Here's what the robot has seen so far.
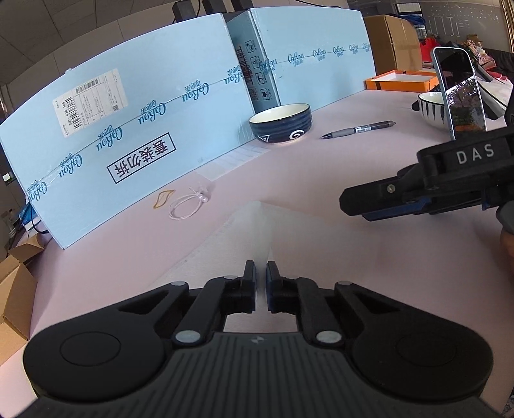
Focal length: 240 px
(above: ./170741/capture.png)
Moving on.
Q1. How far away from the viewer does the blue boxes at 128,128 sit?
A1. about 0.359 m

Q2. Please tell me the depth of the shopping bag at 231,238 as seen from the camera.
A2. about 0.239 m

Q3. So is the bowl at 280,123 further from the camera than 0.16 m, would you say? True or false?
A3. true

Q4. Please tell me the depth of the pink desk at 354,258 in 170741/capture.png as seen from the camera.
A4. about 0.176 m

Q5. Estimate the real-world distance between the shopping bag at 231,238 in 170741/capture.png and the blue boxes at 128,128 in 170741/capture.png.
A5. about 0.286 m

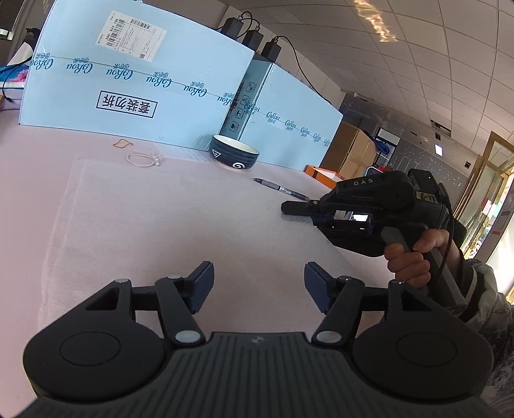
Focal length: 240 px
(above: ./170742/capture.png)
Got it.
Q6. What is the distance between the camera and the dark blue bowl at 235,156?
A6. about 0.497 m

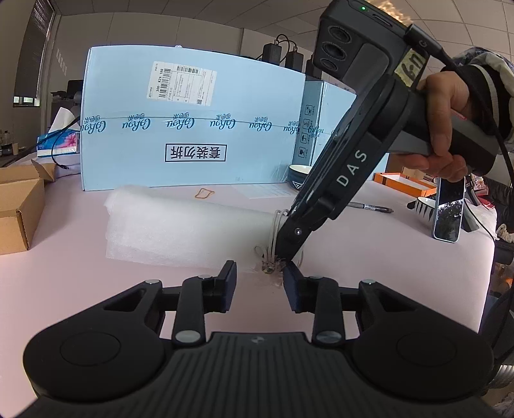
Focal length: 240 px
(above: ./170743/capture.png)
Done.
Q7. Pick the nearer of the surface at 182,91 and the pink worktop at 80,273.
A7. the pink worktop at 80,273

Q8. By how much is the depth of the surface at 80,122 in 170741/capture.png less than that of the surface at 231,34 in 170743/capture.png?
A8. 3.265 m

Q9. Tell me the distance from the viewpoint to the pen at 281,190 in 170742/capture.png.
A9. about 0.531 m

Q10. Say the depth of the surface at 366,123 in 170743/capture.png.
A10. about 0.121 m

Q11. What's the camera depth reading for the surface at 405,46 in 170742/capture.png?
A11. about 2.215 m

